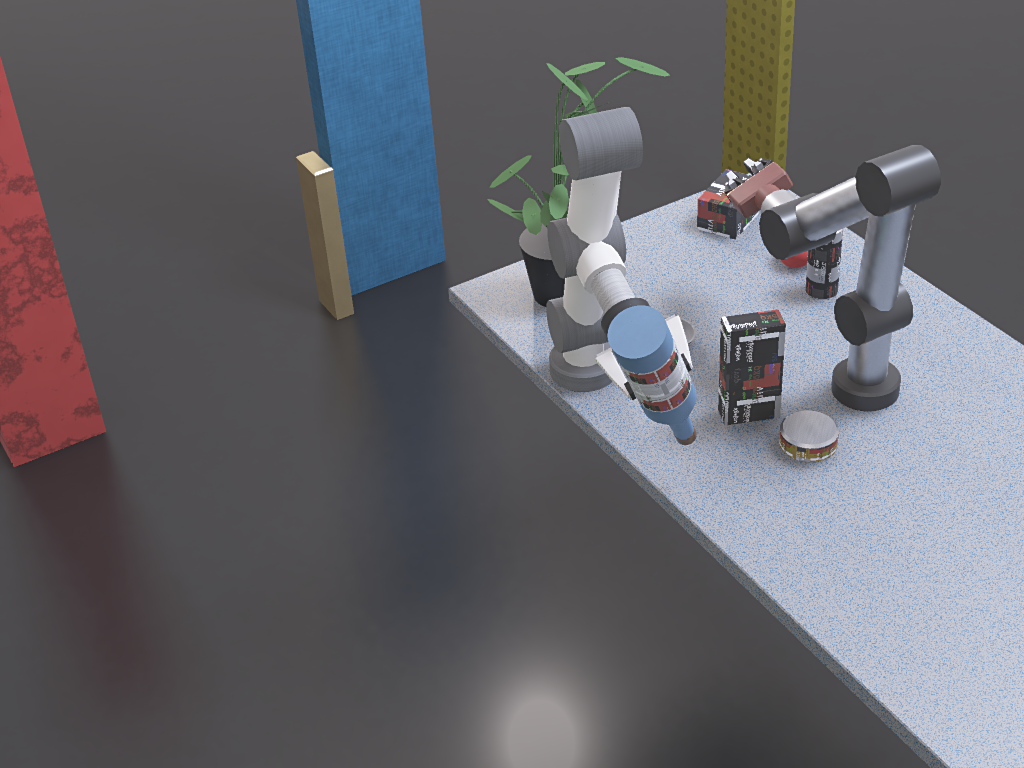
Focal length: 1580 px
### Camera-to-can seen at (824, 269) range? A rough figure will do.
256 centimeters

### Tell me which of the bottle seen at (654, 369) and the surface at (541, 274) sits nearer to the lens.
the bottle seen at (654, 369)

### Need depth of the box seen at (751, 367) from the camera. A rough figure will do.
230 centimeters

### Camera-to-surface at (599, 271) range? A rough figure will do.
219 centimeters

